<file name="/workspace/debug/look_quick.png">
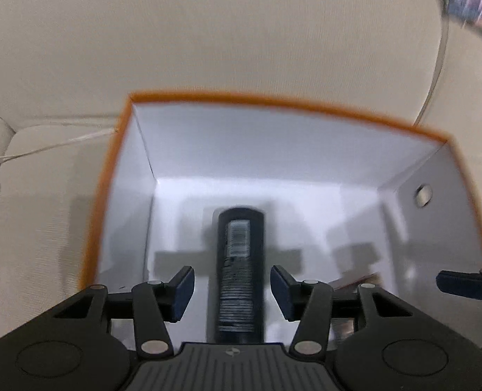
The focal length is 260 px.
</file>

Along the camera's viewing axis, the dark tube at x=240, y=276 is 19.9 centimeters out.
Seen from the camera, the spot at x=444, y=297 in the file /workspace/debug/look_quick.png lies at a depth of 19.0 centimeters.
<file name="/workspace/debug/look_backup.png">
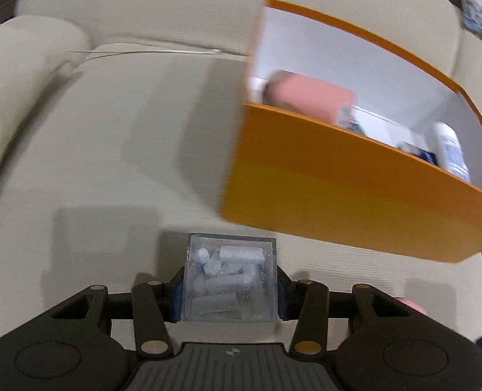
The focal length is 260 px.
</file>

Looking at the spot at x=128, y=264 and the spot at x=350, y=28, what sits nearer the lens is the spot at x=128, y=264.
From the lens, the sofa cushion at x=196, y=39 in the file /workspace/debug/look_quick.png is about 29.3 centimeters away.
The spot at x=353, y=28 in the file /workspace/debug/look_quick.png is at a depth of 28.3 centimeters.
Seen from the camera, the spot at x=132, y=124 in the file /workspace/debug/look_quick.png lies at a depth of 16.7 centimeters.
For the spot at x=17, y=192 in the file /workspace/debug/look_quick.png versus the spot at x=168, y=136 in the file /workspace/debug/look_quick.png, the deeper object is the spot at x=17, y=192 in the file /workspace/debug/look_quick.png.
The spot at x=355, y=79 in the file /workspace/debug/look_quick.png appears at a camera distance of 33.3 centimeters.
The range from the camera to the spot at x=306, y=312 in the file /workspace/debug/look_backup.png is 7.8 centimeters.
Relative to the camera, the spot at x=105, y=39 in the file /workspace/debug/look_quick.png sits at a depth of 27.5 centimeters.
